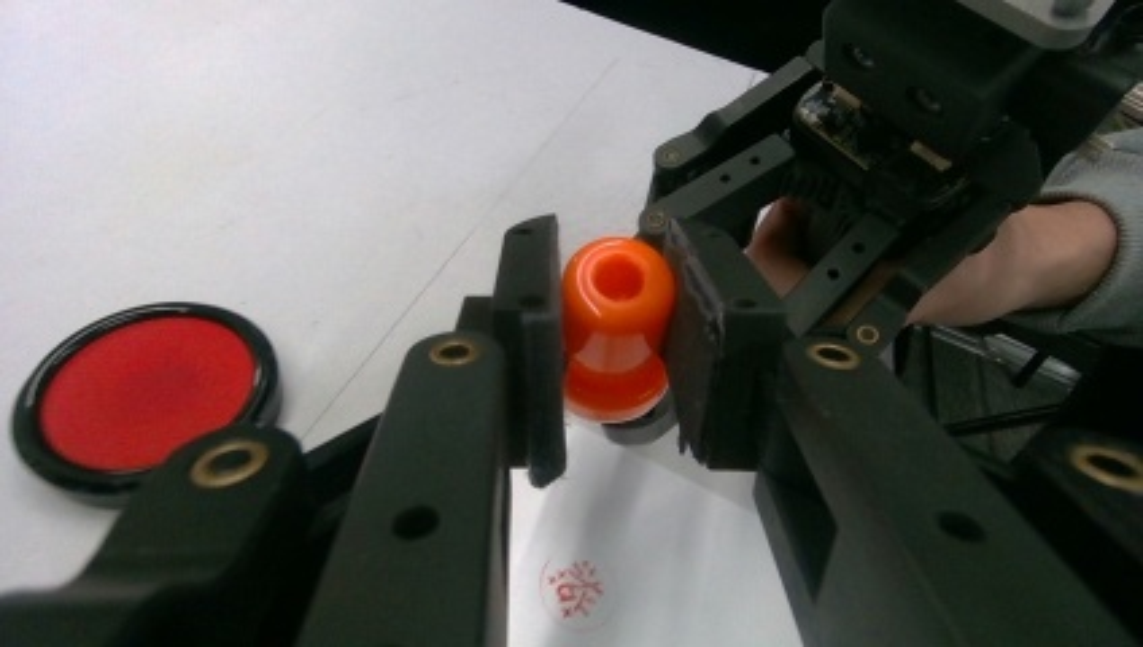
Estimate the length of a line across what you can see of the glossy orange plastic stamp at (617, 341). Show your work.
Actual size ≈ 3.2 cm
Endpoints: (617, 238), (617, 421)
Apparent size = 421 − 238 = 183 px
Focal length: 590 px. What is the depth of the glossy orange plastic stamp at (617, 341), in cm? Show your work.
Depth = focal length × actual size ÷ apparent size = 590 × 3.2 ÷ 183 = 10.3 cm
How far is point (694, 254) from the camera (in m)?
0.09
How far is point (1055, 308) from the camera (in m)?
0.22
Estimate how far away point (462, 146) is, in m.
0.31
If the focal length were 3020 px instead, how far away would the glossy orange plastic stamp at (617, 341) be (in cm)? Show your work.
Depth = focal length × actual size ÷ apparent size = 3020 × 3.2 ÷ 183 = 52.8 cm
